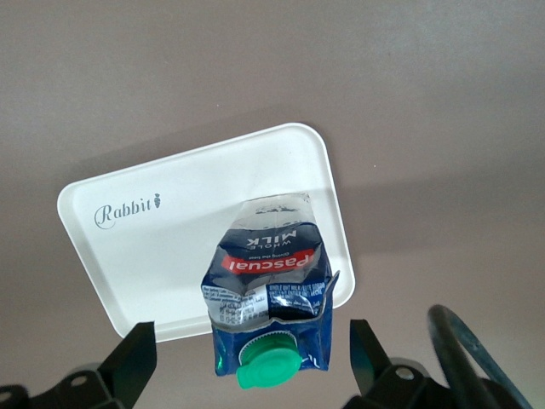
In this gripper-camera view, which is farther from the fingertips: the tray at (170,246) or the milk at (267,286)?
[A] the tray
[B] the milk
[A] the tray
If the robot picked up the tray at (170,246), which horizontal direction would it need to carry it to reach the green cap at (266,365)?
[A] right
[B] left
[A] right
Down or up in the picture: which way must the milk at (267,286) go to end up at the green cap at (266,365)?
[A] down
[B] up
[A] down
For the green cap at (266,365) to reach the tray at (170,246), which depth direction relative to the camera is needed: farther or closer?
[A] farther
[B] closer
[A] farther
